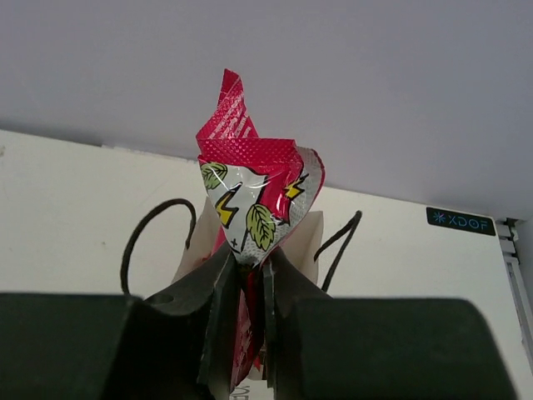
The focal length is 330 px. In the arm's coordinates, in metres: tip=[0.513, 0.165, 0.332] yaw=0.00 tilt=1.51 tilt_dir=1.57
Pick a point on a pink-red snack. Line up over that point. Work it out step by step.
Pink-red snack: pixel (254, 188)
Where the gripper would land: (252, 241)
Error right in the image ~ 0.000 m
Error up in the image ~ -0.010 m, ignoring height (the point only appears above the landing spot because of the viewpoint)
Image right, in the arm's axes = (cos(yaw), sin(yaw)) = (cos(0.00), sin(0.00)) = (1.000, 0.000)
Image up, in the arm's axes = (-sin(yaw), cos(yaw)) = (0.000, 1.000)
Move = error right * image right + error up * image up = 0.000 * (1.000, 0.000) + (-0.010) * (0.000, 1.000) = (0.000, -0.010) m
New position = tip + move = (0.513, 0.165) + (0.000, -0.010) = (0.513, 0.155) m
Distance to move = sqrt(0.000**2 + (-0.010)**2) = 0.010 m
Already lined up (within 0.02 m)? 0.010 < 0.02, so yes
